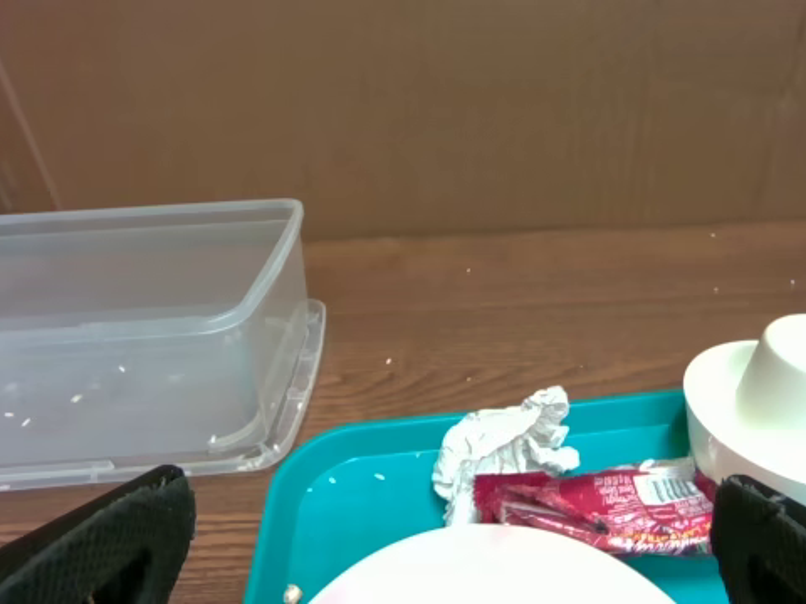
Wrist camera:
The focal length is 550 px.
the red wrapper seen at x=633, y=510 forward offset from the gripper tips along the gripper's axis: 12.9 cm.
lateral correction for the red wrapper seen at x=633, y=510: Right.
